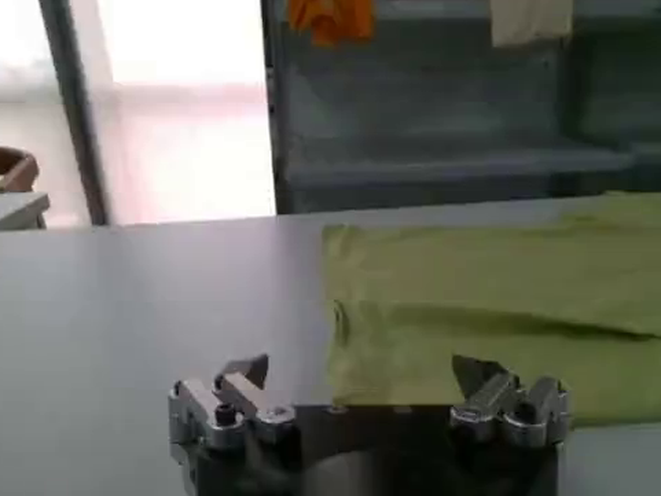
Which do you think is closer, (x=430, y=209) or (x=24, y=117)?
(x=430, y=209)

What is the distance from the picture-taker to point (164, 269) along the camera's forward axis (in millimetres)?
419

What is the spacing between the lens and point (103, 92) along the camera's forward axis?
1542mm

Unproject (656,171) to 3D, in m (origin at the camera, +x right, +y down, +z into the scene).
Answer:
(0.811, -0.191, 1.114)

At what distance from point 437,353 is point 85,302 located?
0.908 feet

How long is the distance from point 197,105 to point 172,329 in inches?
55.13

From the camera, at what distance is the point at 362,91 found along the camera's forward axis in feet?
4.53

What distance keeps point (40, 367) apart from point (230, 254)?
0.20 m

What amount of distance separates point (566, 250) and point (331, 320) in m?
0.25

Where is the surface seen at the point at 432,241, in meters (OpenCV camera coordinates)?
(0.103, -0.007, 0.458)

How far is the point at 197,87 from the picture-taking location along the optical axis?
5.056 feet

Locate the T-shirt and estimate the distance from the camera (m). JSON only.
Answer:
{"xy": [539, 304], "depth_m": 0.332}

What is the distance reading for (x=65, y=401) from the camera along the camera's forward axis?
0.25 m

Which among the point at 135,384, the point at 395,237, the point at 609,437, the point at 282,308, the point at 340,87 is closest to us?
the point at 609,437

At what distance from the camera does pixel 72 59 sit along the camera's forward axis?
1497mm

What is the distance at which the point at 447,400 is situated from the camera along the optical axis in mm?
240

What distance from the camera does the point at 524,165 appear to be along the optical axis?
43.99 inches

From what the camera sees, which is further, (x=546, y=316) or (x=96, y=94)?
(x=96, y=94)
